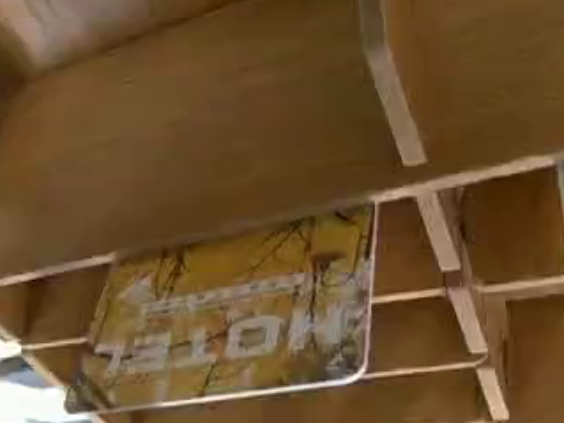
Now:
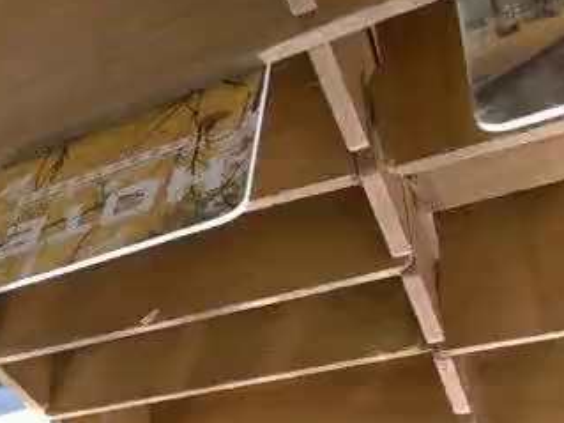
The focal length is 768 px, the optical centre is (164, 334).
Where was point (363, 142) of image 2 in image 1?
[455, 265]
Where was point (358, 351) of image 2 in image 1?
[427, 420]
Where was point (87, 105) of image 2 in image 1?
[203, 218]
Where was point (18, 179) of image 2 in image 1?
[137, 280]
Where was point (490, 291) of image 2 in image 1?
[555, 374]
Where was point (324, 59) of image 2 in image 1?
[429, 203]
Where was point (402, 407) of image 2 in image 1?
out of view
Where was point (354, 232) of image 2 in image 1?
[433, 321]
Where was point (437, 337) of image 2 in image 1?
[502, 415]
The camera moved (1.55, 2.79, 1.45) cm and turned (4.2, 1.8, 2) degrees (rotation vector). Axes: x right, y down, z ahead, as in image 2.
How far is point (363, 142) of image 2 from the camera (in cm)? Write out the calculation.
In image 1: (455, 265)
Lens distortion: small
With the camera's turn undone = (455, 265) rotated by (-4.2, -1.8, -2) degrees = (425, 312)
Disparity in y = 312 - 142 = 170 px
Pixels from centre = 312 - 334 = -22 px
Depth = (focal length * move down - pixels from centre * move ahead) / disparity = (768 * 2.79 - (-22) * 1.45) / 170 = (2142.72 - (-31.9)) / 170 = 2174.62 / 170 = 12.8 cm
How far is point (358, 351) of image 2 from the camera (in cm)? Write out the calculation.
In image 1: (427, 420)
Lens distortion: small
With the camera's turn undone = (427, 420) rotated by (-4.2, -1.8, -2) degrees = (407, 468)
Disparity in y = 468 - 351 = 117 px
Pixels from centre = 468 - 334 = 134 px
Depth = (focal length * move down - pixels from centre * move ahead) / disparity = (768 * 2.79 - 134 * 1.45) / 117 = (2142.72 - 194.3) / 117 = 1948.42 / 117 = 16.7 cm
